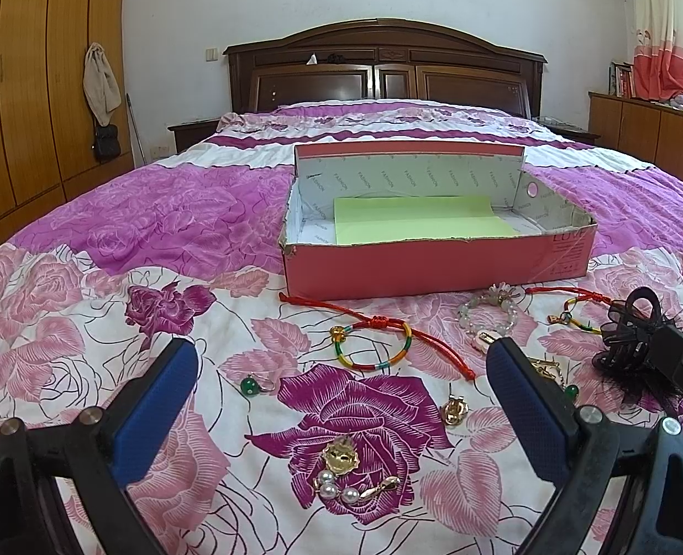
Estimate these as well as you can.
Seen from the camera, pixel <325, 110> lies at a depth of 1459mm.
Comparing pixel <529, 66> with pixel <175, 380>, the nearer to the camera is pixel <175, 380>.
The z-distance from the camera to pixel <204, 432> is 145mm.
